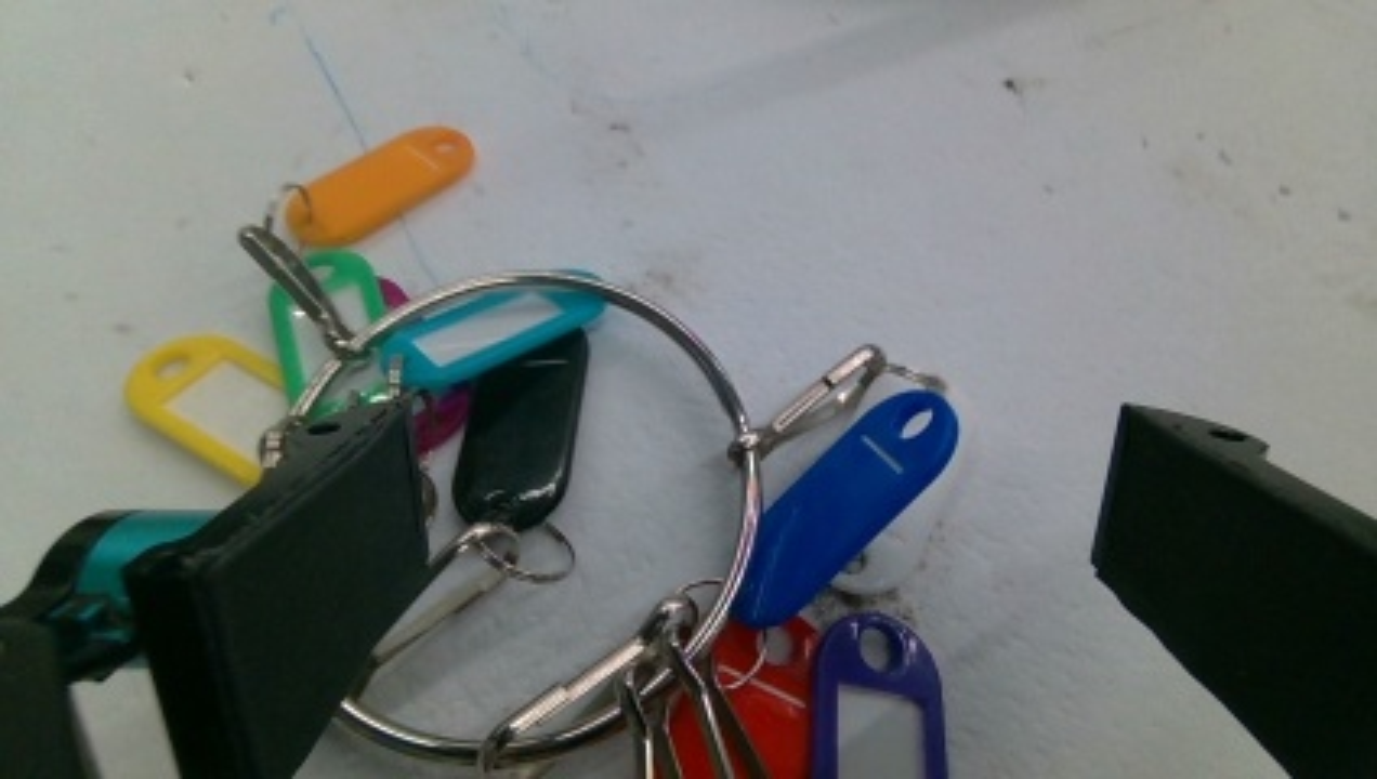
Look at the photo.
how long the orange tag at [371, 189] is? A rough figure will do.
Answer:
Measured along its longest side, the orange tag at [371, 189] is about 0.05 m.
